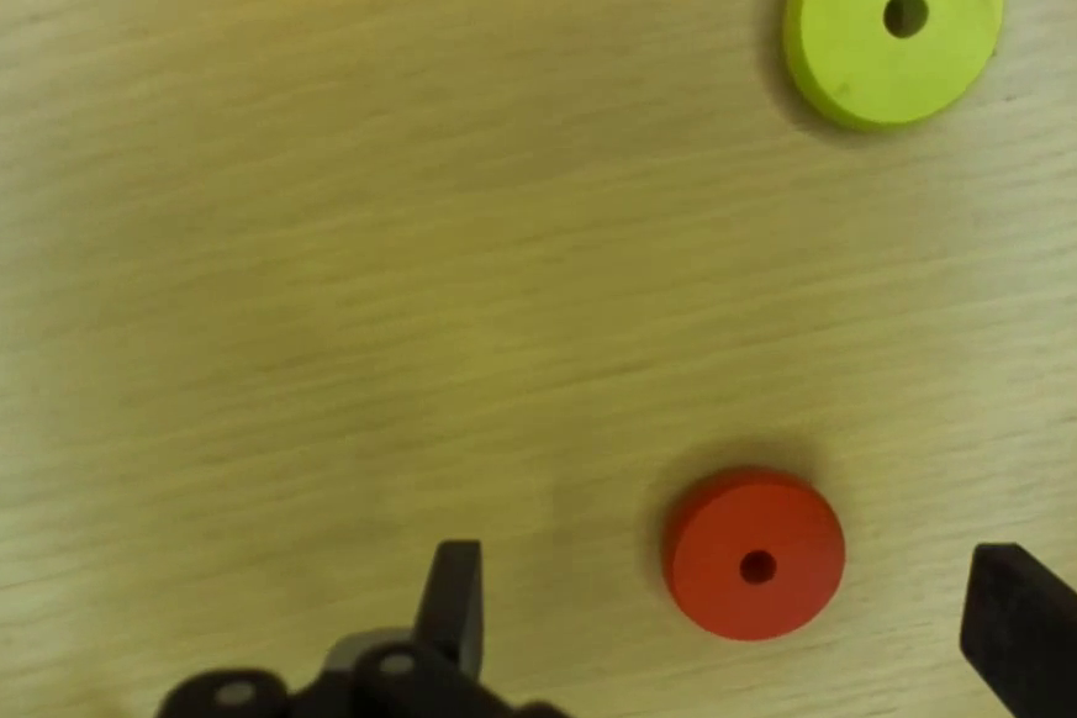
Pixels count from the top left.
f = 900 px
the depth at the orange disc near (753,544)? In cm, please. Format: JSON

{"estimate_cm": 18.3}

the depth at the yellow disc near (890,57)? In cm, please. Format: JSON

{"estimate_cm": 15.5}

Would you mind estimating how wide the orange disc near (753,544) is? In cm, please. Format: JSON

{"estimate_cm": 3.7}

